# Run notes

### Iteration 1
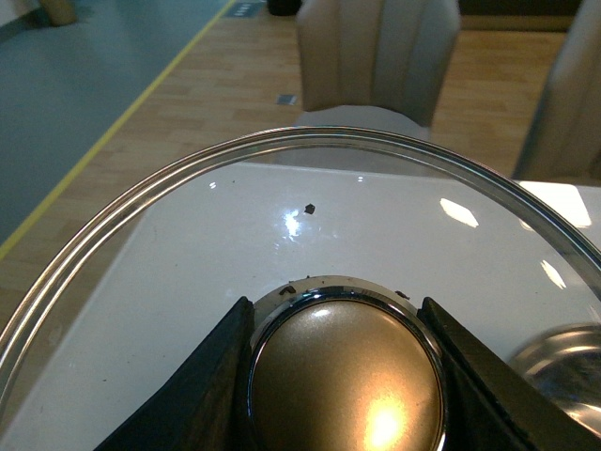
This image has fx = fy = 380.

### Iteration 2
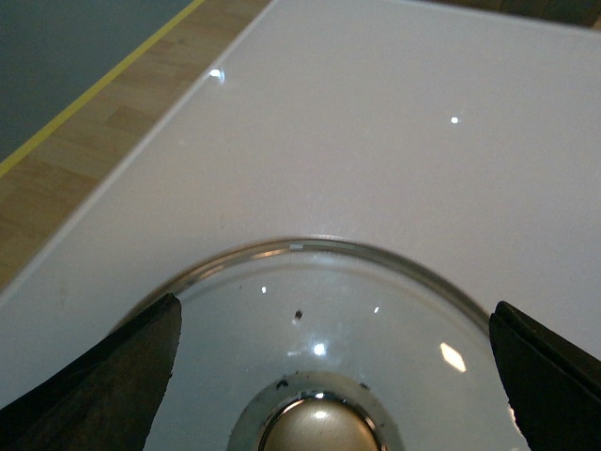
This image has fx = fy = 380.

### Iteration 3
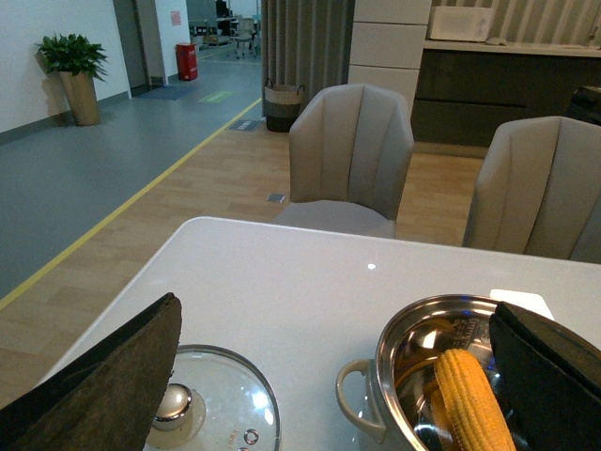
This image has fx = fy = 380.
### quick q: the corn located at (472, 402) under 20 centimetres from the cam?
no

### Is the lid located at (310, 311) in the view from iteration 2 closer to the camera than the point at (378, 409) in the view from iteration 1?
no

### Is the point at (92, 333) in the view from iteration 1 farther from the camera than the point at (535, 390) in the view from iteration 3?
yes

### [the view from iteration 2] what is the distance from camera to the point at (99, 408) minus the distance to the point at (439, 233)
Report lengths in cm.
approx. -18.8 centimetres

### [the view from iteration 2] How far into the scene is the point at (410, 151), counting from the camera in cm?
approx. 30.3 centimetres

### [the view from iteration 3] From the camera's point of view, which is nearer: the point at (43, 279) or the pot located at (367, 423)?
the pot located at (367, 423)

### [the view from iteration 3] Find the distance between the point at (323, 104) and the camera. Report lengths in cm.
approx. 132.2 centimetres

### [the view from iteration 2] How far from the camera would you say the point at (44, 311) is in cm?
approx. 21.8 centimetres

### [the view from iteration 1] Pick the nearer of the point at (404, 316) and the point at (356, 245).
the point at (404, 316)

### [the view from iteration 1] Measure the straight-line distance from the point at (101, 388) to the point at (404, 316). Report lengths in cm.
approx. 41.7 centimetres

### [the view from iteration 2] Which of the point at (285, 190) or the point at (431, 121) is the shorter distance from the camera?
the point at (285, 190)

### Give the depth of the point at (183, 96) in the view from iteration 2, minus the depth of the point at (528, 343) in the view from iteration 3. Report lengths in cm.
25.1 centimetres

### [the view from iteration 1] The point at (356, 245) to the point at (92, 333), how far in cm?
approx. 34.8 centimetres

